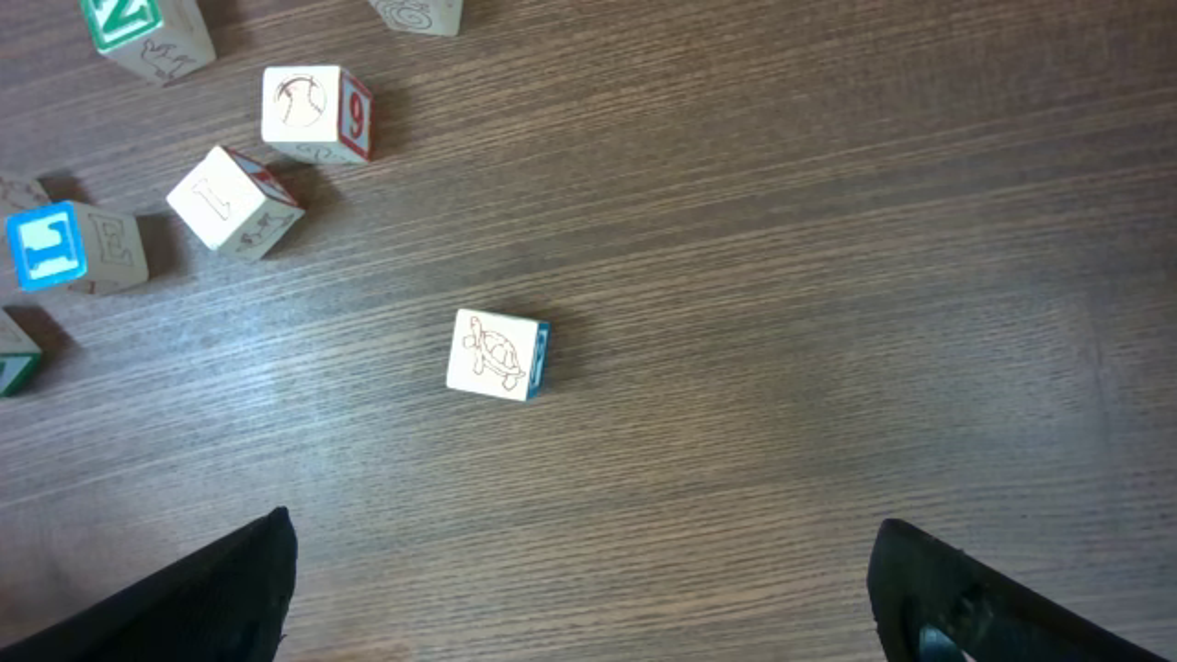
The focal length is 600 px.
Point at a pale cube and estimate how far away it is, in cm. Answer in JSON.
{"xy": [230, 201], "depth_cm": 22.7}
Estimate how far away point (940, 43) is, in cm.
23.4
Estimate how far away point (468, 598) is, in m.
0.247
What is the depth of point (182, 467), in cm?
25.9
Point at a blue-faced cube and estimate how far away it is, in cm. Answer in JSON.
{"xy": [501, 341], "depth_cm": 21.6}
